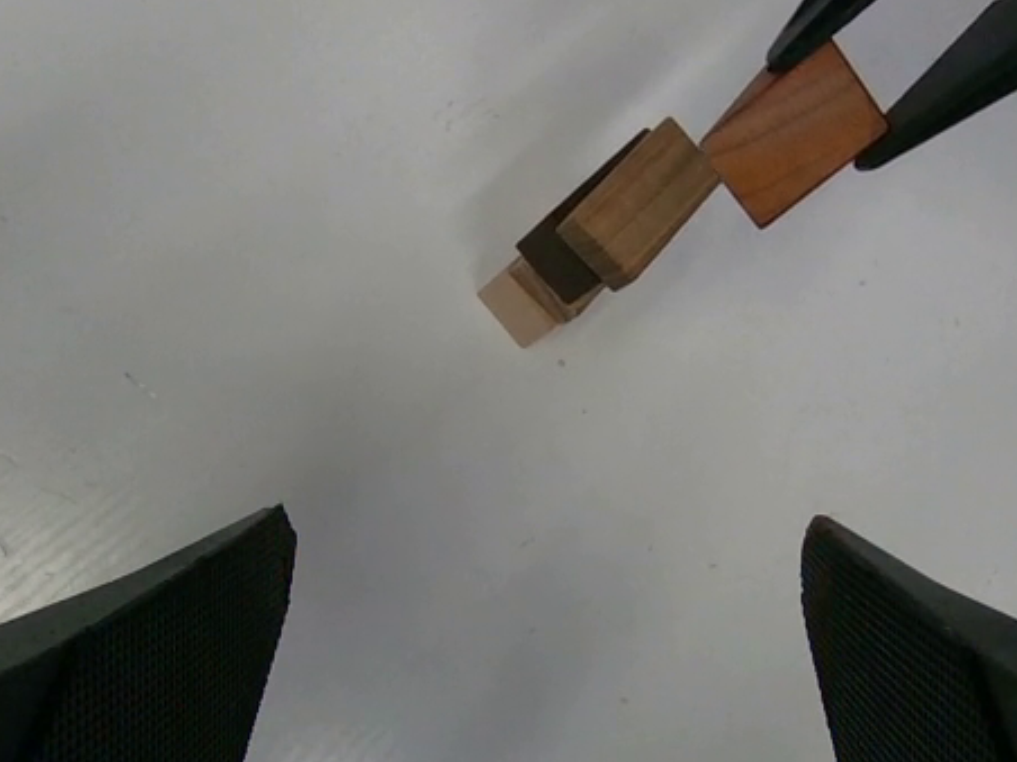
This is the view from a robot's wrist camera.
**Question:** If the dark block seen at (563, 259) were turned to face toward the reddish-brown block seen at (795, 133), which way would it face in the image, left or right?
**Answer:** right

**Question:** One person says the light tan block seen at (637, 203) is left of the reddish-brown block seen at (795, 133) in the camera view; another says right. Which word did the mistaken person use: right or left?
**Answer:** right

